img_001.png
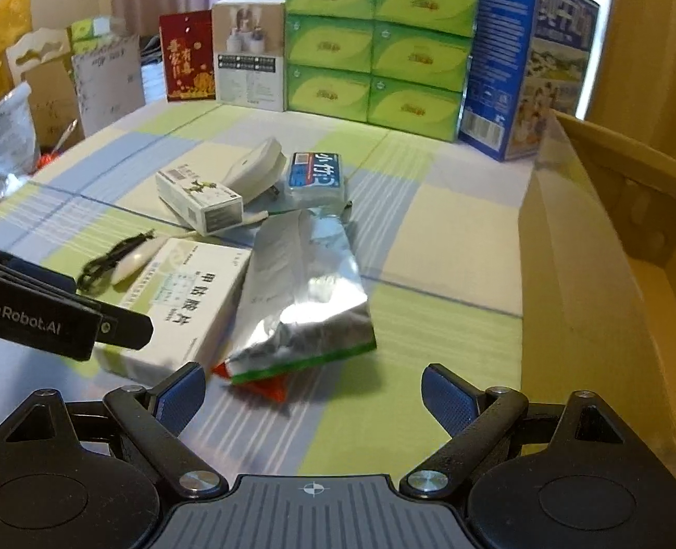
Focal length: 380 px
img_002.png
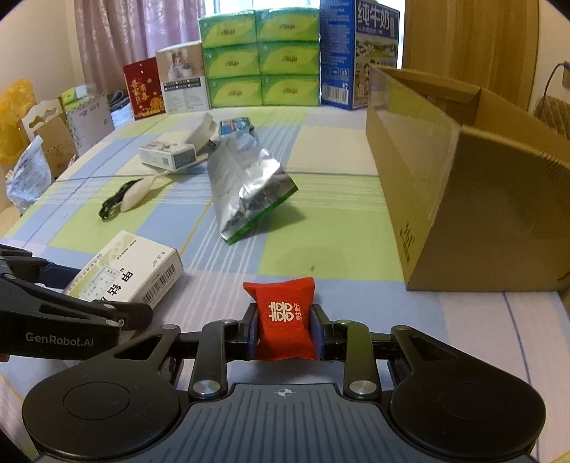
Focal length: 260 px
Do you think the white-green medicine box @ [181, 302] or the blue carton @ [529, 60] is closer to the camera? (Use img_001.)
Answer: white-green medicine box
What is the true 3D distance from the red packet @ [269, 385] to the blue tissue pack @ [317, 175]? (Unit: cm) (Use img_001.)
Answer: 21.8
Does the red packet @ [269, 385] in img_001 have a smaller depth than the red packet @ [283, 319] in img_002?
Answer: Nope
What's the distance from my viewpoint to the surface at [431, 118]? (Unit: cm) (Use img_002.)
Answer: 13.5
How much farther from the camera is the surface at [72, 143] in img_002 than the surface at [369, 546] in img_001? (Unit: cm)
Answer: 79.9
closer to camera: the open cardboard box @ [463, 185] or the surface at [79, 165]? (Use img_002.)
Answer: open cardboard box @ [463, 185]
